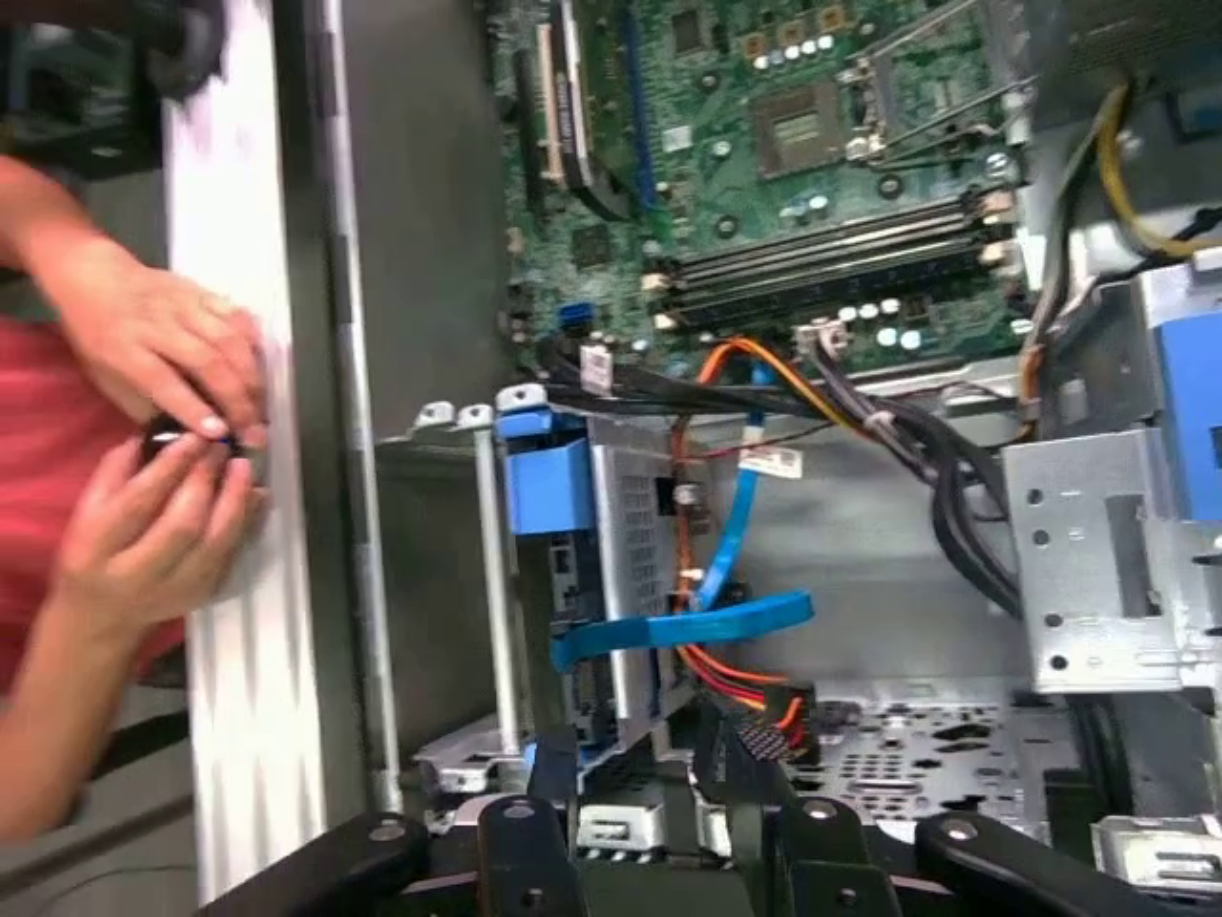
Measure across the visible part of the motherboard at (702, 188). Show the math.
Actual size ≈ 25.4 cm
Opposite edges: (506, 188), (1014, 188)
Size in the image = 1014 - 506 = 508 px
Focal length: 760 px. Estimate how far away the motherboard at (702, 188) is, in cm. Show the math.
Distance from the camera = focal length × actual size / size in the image = 760 × 25.4 / 508 = 38.0 cm
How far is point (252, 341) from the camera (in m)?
0.515
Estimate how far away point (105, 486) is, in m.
0.481
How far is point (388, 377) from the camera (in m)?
0.282
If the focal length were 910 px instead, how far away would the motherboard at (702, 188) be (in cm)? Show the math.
Distance from the camera = focal length × actual size / size in the image = 910 × 25.4 / 508 = 45.5 cm
